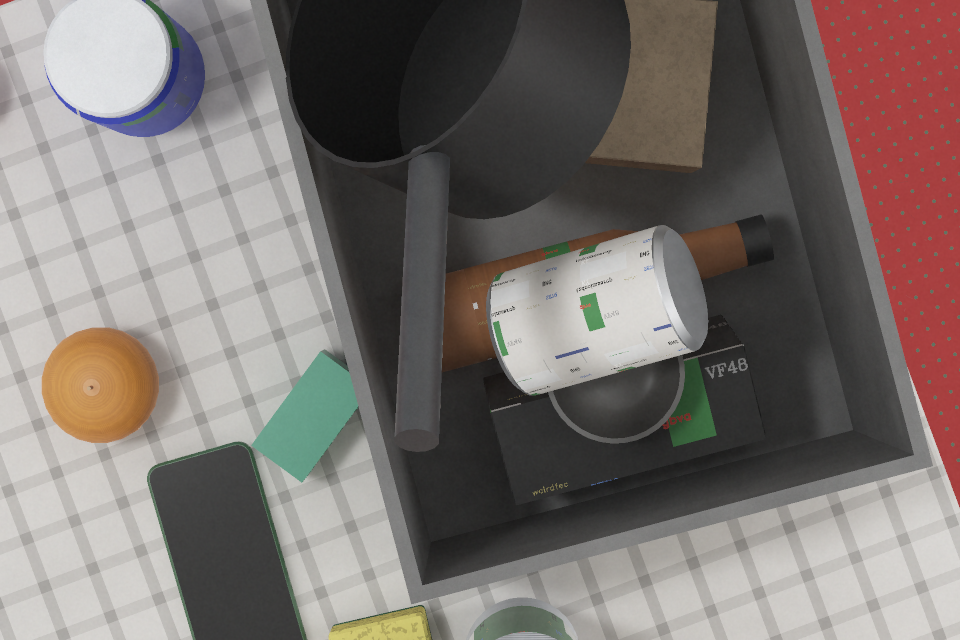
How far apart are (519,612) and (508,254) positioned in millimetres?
232

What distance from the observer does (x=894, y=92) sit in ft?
7.584

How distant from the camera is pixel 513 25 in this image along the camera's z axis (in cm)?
134.4

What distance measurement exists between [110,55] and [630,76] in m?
0.316

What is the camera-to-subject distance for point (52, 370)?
1481mm

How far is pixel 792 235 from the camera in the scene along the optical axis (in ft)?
5.028

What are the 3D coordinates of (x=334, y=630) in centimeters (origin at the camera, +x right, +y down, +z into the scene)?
(-9.3, 19.8, 151.0)

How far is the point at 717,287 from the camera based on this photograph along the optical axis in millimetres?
1533

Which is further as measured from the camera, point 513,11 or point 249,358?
point 249,358

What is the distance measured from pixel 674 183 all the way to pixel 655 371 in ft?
0.527

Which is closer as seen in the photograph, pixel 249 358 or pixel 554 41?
pixel 554 41

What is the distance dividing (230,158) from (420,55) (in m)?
0.203

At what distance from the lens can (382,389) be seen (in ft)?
4.732

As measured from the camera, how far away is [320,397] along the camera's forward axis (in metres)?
1.495

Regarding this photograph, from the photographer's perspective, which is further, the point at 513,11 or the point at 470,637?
the point at 470,637

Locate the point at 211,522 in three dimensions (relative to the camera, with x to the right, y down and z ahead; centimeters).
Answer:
(-17.3, 13.1, 153.1)

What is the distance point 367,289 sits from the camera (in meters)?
1.534
